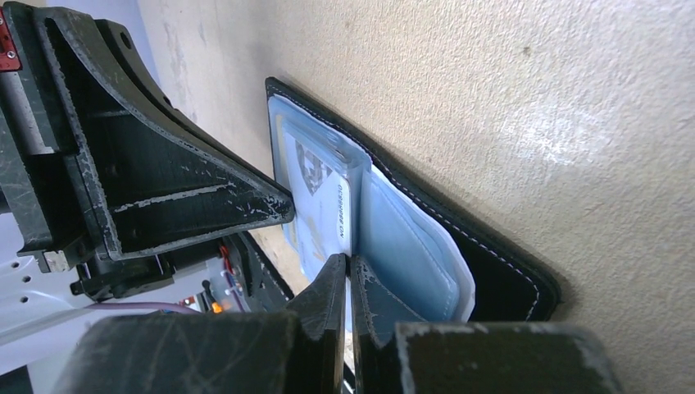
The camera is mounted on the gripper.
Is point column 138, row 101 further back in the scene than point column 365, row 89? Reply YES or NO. YES
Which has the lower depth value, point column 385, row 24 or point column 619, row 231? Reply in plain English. Comparing point column 385, row 24 and point column 619, row 231, the smaller distance from the camera belongs to point column 619, row 231.
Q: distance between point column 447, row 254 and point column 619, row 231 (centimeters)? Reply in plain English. As the crow flies, point column 447, row 254 to point column 619, row 231 is 4.4 cm.
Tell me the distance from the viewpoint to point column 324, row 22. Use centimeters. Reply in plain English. The camera is separated from point column 324, row 22 by 13.5 cm.
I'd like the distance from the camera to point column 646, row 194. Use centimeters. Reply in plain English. The camera depth at point column 646, row 194 is 6.5 cm.
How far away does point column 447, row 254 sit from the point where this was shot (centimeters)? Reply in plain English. Judging by eye, point column 447, row 254 is 10.5 cm from the camera.
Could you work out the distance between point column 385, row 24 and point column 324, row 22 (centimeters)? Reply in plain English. Taking depth into account, point column 385, row 24 and point column 324, row 22 are 3.7 cm apart.
